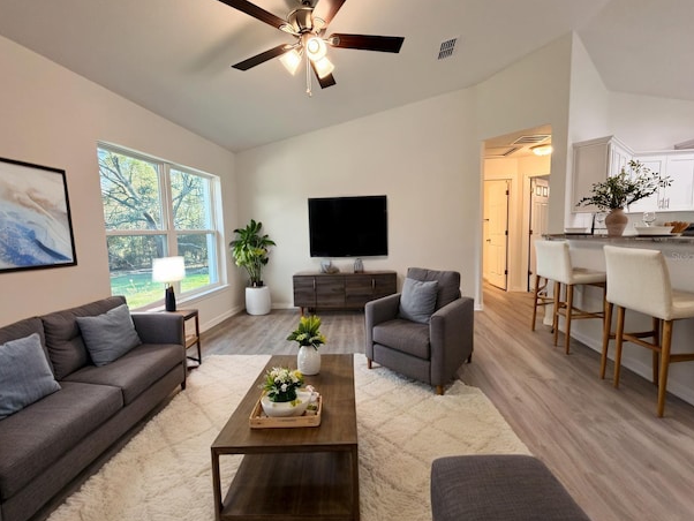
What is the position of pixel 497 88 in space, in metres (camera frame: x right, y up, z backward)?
(2.13, 2.44, -4.42)

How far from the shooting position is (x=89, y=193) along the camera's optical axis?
2.66m

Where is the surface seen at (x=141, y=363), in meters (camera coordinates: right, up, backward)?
(-1.44, -0.72, -2.23)

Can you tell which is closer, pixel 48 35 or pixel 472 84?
pixel 48 35

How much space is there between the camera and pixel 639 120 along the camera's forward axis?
185 inches

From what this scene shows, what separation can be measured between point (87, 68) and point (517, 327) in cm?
511

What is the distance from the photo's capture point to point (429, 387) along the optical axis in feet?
8.59

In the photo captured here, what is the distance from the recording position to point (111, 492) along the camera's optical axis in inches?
65.2

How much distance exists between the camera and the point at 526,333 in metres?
3.86

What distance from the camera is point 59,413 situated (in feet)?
5.35

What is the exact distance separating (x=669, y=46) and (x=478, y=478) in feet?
17.4

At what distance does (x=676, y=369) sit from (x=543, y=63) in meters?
3.59

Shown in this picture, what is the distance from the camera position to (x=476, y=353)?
333 cm

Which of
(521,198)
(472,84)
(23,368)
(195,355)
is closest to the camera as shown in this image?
(23,368)

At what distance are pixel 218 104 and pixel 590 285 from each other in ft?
14.7

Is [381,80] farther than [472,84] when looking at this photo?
No

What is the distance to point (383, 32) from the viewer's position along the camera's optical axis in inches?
115

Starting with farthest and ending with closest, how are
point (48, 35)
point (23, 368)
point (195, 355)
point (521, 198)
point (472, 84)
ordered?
point (521, 198) → point (472, 84) → point (195, 355) → point (48, 35) → point (23, 368)

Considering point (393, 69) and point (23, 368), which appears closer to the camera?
point (23, 368)

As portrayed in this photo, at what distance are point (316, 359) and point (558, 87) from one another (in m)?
4.21

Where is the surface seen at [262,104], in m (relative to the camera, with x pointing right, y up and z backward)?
(-1.01, 1.87, -3.75)

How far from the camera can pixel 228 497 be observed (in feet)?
5.03

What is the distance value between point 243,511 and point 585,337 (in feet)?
12.3
